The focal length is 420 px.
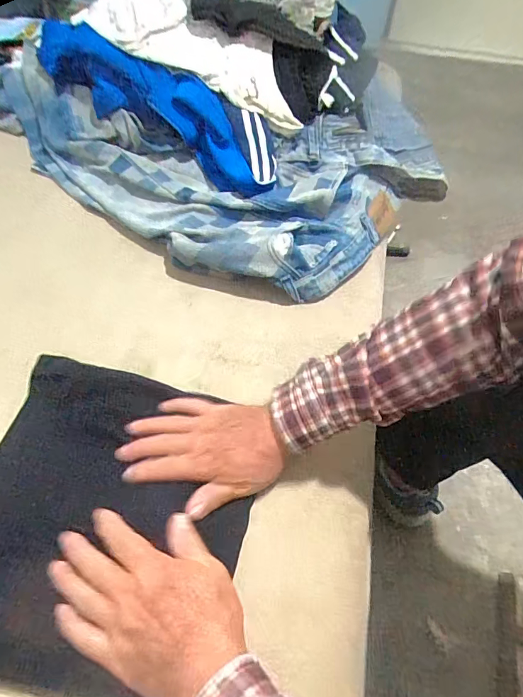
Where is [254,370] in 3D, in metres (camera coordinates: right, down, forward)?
(-0.010, 0.028, 0.532)

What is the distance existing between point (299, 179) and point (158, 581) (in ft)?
1.986

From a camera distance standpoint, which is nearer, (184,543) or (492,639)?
(184,543)

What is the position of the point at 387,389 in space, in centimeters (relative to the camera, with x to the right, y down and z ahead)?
(11.0, 3.6, 36.5)

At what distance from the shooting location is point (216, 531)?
492mm

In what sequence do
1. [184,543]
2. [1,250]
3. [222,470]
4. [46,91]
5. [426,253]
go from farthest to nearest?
[426,253]
[46,91]
[1,250]
[222,470]
[184,543]

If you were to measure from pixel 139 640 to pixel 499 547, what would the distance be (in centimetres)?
68.0

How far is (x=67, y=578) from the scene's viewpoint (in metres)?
0.358

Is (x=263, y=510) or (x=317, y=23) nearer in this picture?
(x=263, y=510)

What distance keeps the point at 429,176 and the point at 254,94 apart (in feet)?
1.078

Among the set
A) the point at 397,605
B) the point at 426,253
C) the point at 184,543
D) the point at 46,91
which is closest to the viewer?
the point at 184,543

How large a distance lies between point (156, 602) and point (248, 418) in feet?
0.586

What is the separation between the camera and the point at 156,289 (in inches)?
23.86

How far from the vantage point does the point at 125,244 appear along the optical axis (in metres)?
0.653

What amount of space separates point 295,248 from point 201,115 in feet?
0.987

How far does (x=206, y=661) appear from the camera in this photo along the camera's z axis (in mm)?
298

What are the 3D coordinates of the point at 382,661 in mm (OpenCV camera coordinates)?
(187, 484, 643)

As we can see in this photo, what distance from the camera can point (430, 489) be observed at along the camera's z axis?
2.253ft

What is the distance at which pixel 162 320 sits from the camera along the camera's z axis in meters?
0.579

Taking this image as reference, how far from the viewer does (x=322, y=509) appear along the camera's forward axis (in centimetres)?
43.5

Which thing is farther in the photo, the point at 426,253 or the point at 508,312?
the point at 426,253

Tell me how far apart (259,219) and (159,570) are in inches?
20.02

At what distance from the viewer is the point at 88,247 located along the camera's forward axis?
25.42 inches
